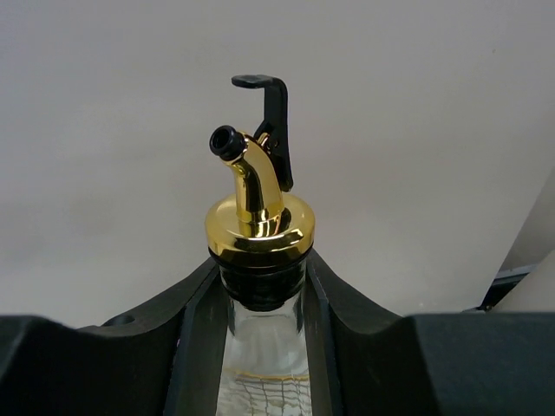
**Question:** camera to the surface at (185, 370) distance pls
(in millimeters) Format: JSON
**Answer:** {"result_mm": 76}

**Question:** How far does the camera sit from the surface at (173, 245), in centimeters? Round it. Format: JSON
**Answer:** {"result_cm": 32}

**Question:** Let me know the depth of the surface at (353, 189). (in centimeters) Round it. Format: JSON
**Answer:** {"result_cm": 32}

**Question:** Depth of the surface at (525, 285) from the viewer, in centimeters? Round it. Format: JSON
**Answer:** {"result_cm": 48}

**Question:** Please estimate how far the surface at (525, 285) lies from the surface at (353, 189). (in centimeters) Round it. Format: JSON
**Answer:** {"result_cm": 35}

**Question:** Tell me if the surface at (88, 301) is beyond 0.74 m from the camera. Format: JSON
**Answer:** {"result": false}

